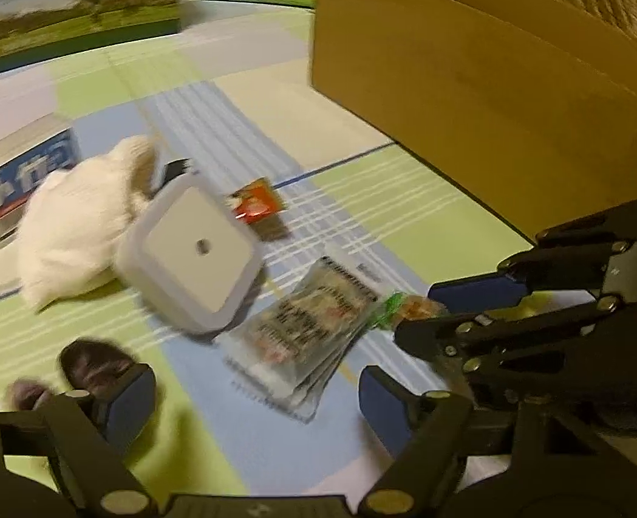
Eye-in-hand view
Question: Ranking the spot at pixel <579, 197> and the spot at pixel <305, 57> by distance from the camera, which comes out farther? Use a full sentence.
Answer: Comparing the spot at pixel <305, 57> and the spot at pixel <579, 197>, the more distant object is the spot at pixel <305, 57>.

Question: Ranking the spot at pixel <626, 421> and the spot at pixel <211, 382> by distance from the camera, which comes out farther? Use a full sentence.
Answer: Comparing the spot at pixel <211, 382> and the spot at pixel <626, 421>, the more distant object is the spot at pixel <211, 382>.

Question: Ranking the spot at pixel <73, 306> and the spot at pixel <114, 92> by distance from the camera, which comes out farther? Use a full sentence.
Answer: Comparing the spot at pixel <114, 92> and the spot at pixel <73, 306>, the more distant object is the spot at pixel <114, 92>.

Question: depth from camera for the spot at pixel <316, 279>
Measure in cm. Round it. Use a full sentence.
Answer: The spot at pixel <316, 279> appears at a camera distance of 22 cm.

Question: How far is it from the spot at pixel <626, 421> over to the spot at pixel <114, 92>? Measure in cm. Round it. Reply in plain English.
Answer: Straight-line distance, the spot at pixel <626, 421> to the spot at pixel <114, 92>: 45 cm.

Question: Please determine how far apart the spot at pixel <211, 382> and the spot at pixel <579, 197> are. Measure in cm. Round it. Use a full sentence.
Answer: Going straight from the spot at pixel <211, 382> to the spot at pixel <579, 197> covers 24 cm.

